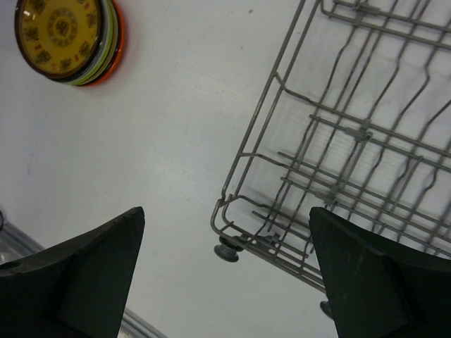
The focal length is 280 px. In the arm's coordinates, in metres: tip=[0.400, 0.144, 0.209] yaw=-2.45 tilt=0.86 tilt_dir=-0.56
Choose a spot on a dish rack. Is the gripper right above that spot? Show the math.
Dish rack: pixel (351, 140)
Where the gripper would land: (285, 183)
Error right in the picture ≈ 0.077 m
Error up in the picture ≈ 0.052 m
Picture right, in the arm's axes = (cos(yaw), sin(yaw)) = (cos(-2.45), sin(-2.45)) = (-0.770, -0.638)
Picture up, in the arm's axes = (-sin(yaw), cos(yaw)) = (0.638, -0.770)
Move = error right × picture right + error up × picture up = 0.077 × (-0.770, -0.638) + 0.052 × (0.638, -0.770) = (-0.026, -0.089) m
New position = tip + move = (0.400, 0.144) + (-0.026, -0.089) = (0.374, 0.055) m
Distance to move = √((-0.026)² + (-0.089)²) = 0.093 m
Lined up (within 0.02 m)? 0.093 ≥ 0.02, so no
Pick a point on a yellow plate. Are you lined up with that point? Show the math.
Yellow plate: pixel (57, 31)
Where the gripper would land: (285, 183)
Error right in the picture ≈ -0.317 m
Error up in the picture ≈ 0.219 m
Picture right, in the arm's axes = (cos(yaw), sin(yaw)) = (cos(-2.45), sin(-2.45)) = (-0.770, -0.638)
Picture up, in the arm's axes = (-sin(yaw), cos(yaw)) = (0.638, -0.770)
Move = error right × picture right + error up × picture up = -0.317 × (-0.770, -0.638) + 0.219 × (0.638, -0.770) = (0.384, 0.034) m
New position = tip + move = (0.400, 0.144) + (0.384, 0.034) = (0.784, 0.178) m
Distance to move = √(0.384² + 0.034²) = 0.386 m
Lined up (within 0.02 m)? 0.386 ≥ 0.02, so no
